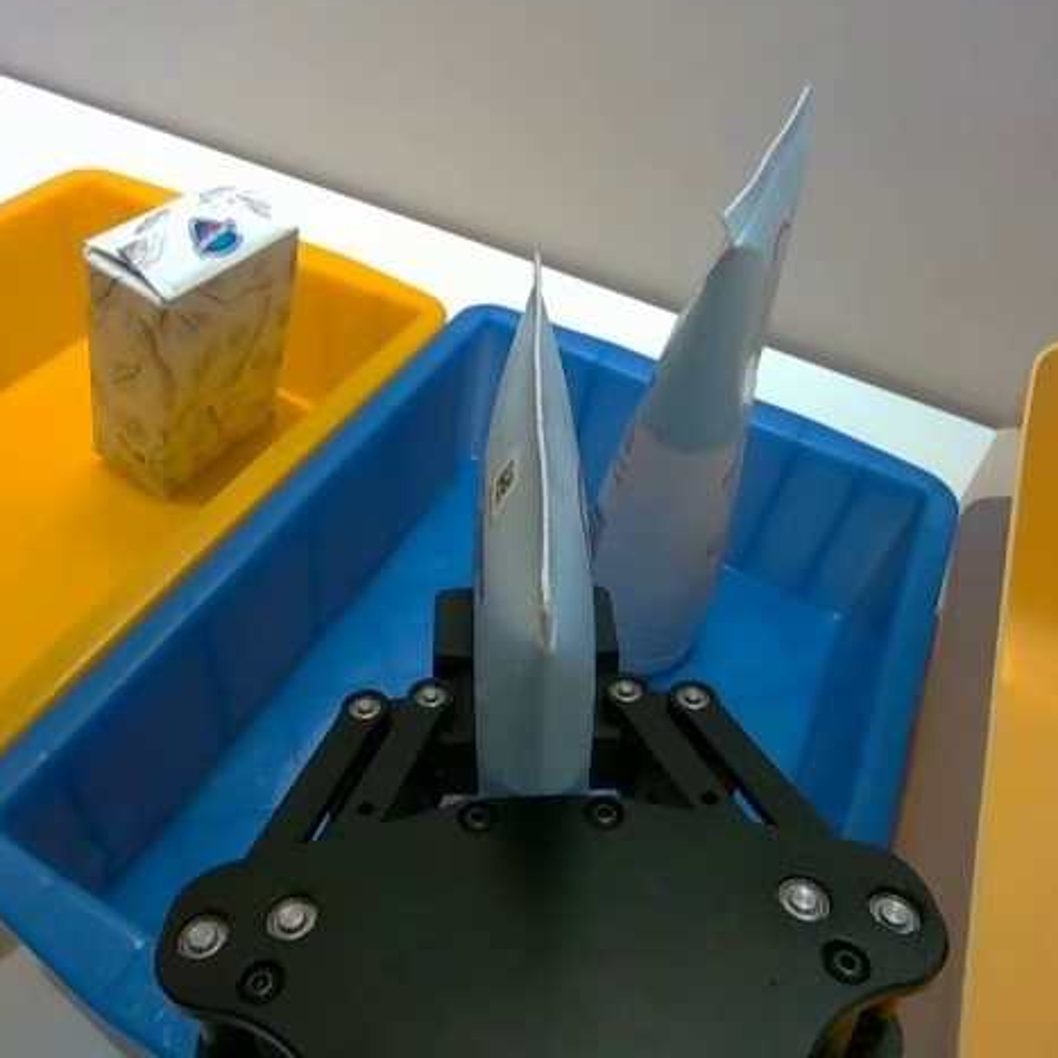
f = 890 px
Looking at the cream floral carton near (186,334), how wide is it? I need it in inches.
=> 2.5 in.
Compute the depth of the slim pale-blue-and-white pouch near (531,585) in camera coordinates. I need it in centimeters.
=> 13.5 cm.
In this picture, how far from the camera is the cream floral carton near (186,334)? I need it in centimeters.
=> 25.6 cm.
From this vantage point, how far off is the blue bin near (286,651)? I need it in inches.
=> 10.1 in.
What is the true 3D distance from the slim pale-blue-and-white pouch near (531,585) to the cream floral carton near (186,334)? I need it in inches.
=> 6.5 in.
